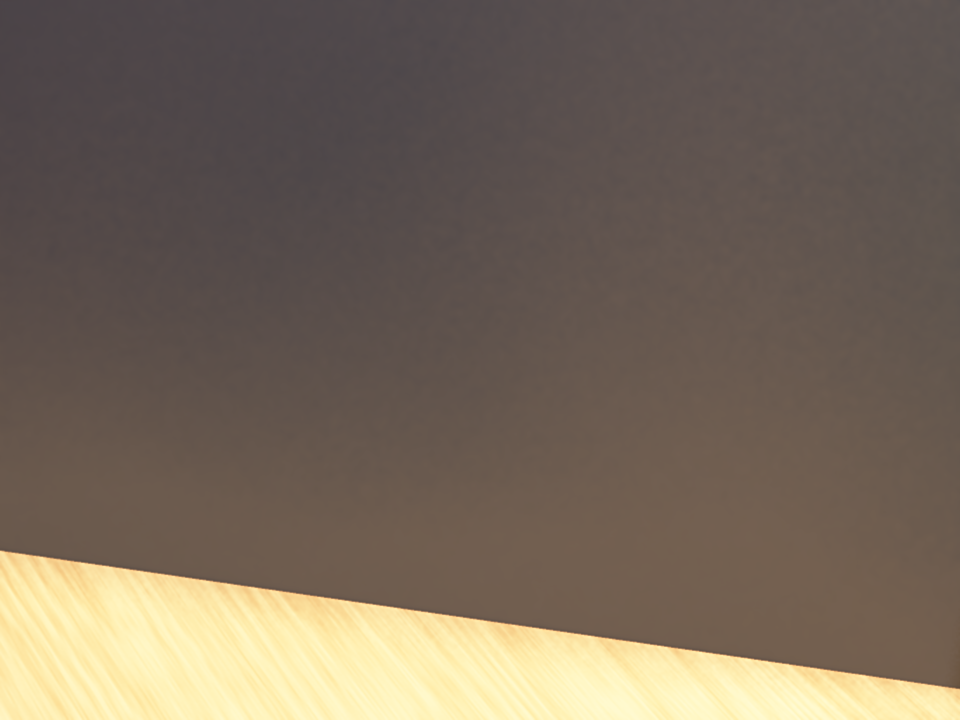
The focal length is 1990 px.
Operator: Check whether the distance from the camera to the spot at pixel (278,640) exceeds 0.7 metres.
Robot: No.
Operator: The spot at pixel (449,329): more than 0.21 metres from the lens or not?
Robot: Yes.
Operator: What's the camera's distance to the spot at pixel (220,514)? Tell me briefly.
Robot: 0.503 metres, roughly.
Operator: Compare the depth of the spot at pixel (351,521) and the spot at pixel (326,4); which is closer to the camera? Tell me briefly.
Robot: I'd say the spot at pixel (326,4).
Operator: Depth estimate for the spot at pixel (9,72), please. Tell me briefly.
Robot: Estimated at 0.438 metres.
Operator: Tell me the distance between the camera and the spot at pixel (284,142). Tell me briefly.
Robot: Somewhere near 0.434 metres.
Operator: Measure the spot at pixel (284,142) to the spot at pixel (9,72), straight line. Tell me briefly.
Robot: The distance is about 0.063 metres.
